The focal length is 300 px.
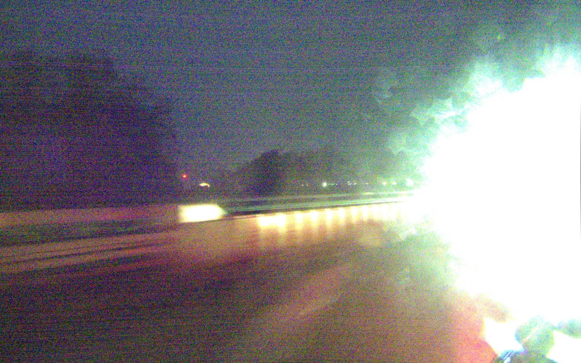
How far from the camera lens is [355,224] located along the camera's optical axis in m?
7.94

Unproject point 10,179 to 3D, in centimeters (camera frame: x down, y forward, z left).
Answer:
(7, 1980, 1823)

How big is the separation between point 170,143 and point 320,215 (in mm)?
49801

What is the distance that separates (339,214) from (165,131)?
53273 mm

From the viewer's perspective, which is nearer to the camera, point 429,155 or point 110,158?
point 429,155

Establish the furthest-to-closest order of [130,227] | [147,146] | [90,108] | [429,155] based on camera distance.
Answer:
[147,146] > [90,108] > [429,155] > [130,227]

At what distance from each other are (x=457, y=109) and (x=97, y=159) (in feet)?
118

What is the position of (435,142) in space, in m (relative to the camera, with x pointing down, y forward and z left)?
(-1.41, 12.37, -6.12)

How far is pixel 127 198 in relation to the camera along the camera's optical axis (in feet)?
162

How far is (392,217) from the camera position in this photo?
8861 millimetres

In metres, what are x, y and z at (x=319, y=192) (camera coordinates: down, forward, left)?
(0.89, 19.20, -2.08)

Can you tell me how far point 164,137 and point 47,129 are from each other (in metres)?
27.5

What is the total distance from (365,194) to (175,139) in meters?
38.8

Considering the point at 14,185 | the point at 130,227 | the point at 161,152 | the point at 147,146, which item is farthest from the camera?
the point at 161,152

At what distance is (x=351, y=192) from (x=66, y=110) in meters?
29.8

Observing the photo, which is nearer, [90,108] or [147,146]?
[90,108]

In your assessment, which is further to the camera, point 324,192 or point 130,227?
point 324,192

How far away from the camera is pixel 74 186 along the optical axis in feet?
80.3

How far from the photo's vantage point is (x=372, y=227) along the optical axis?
329 inches

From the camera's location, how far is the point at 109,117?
29737 mm

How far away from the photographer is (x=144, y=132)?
40.6 m

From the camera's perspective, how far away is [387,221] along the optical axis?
892 centimetres

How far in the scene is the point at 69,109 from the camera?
3068 centimetres
